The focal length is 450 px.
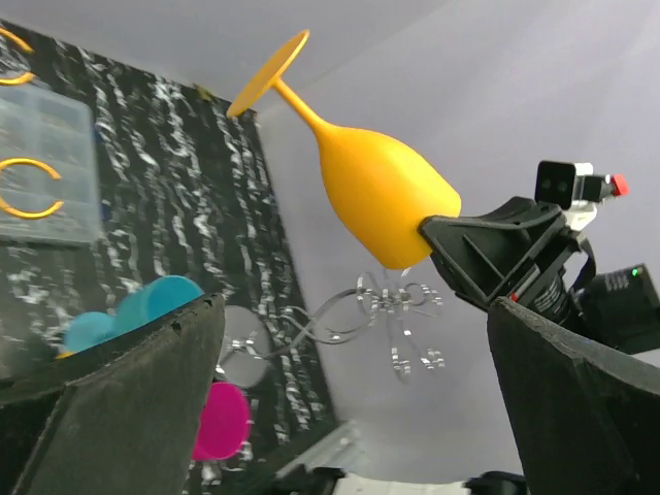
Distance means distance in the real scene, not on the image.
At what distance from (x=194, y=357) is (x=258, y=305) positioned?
0.772 metres

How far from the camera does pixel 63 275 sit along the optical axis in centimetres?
58.6

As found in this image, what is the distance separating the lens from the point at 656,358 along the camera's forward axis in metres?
0.640

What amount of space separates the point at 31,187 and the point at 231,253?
366mm

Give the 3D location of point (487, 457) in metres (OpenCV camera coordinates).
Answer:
(0.297, 0.395, 0.812)

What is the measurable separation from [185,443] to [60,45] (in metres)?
0.748

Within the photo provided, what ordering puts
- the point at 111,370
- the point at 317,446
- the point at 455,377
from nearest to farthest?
the point at 111,370 → the point at 455,377 → the point at 317,446

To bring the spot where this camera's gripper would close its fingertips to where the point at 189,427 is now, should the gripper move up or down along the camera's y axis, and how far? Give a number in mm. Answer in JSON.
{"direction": "down", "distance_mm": 29}

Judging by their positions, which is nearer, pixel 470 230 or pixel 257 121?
pixel 470 230

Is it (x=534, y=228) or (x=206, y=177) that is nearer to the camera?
(x=534, y=228)

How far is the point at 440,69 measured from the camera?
2.695 ft

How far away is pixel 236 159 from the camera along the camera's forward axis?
3.148 feet

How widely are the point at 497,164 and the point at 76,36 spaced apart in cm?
70.8

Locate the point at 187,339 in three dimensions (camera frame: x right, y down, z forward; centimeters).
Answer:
(-3.8, 2.4, 12.0)

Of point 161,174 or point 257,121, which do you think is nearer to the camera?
point 161,174

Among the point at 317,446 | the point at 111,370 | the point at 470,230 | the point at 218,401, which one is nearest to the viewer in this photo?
the point at 111,370

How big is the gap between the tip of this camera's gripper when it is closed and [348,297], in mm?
796

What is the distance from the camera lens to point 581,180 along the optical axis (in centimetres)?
37.8

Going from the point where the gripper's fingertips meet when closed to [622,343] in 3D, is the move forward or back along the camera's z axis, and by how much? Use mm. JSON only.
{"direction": "forward", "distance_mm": 198}

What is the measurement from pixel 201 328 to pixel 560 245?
12.02 inches

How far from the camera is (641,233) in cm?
64.8

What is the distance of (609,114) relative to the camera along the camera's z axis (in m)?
0.667

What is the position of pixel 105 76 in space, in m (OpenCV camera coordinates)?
(-0.355, -0.271, 0.732)

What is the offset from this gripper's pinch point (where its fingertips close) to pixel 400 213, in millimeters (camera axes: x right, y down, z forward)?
(48, -46, 203)

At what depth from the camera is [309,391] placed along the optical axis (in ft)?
3.086

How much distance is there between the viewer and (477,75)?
784 mm

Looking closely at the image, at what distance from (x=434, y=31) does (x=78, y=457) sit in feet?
2.964
